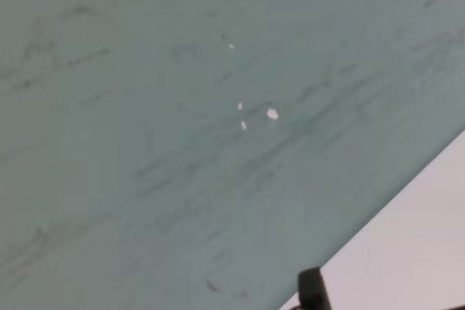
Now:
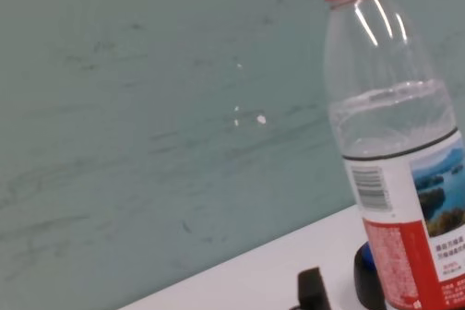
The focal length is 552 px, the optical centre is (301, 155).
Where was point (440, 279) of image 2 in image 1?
out of view
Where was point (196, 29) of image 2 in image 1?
[166, 2]
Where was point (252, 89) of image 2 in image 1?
[253, 76]
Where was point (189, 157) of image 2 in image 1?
[195, 187]
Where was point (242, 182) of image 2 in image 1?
[266, 204]
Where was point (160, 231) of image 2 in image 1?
[178, 302]
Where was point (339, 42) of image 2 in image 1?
out of view
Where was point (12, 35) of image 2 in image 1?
out of view
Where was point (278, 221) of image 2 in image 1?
[317, 243]
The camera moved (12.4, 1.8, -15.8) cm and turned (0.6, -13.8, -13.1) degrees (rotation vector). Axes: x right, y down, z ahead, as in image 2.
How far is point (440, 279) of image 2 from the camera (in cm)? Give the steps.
Same point in image 1: out of view, so can't triangulate
Depth ≈ 28.7 cm
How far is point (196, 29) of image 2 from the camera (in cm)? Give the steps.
Same point in image 1: (166, 2)
Lens distortion: small
Without the rotation = (166, 2) rotated by (-0.6, 13.8, 13.1) degrees = (337, 0)
Disparity in x = 337 - 196 = 141 px
Pixels from centre = 337 - 301 = 36 px
Depth = (focal length × move right - pixels from centre × move ahead) / disparity = (552 × 12.4 - 36 × (-15.8)) / 141 = (6844.8 - (-568.8)) / 141 = 7413.6 / 141 = 52.6 cm
